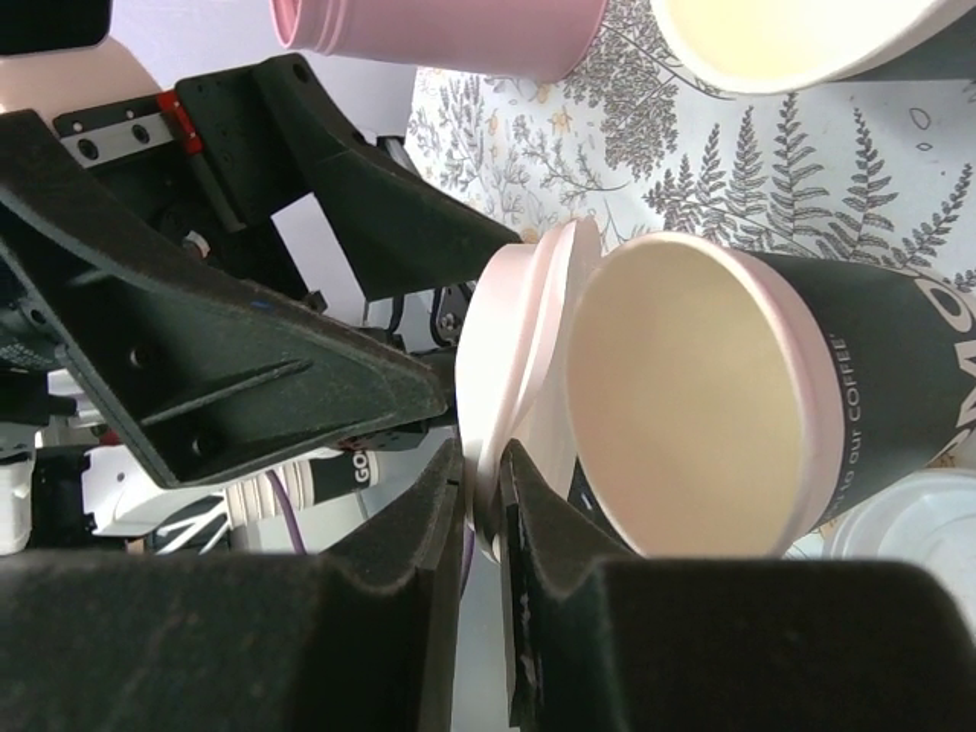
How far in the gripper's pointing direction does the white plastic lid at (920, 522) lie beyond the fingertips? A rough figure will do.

The white plastic lid at (920, 522) is 1 cm ahead.

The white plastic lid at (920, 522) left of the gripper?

no

